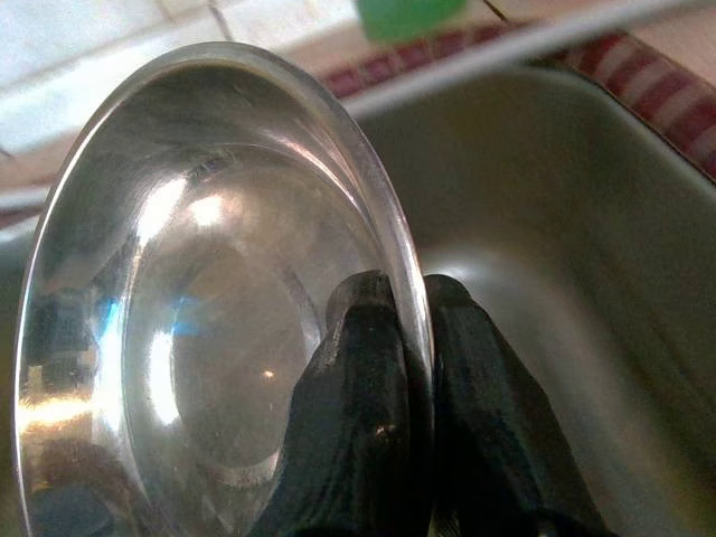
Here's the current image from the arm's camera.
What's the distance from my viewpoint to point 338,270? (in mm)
It's about 115 millimeters away.
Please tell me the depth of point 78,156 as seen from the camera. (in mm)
Roughly 153 millimeters from the viewpoint.
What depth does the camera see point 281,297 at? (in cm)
Somewhere near 13.0 centimeters.
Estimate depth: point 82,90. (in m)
It's roughly 0.295 meters from the lens.
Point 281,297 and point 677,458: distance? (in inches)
Looks like 6.7 inches.
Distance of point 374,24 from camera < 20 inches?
Yes
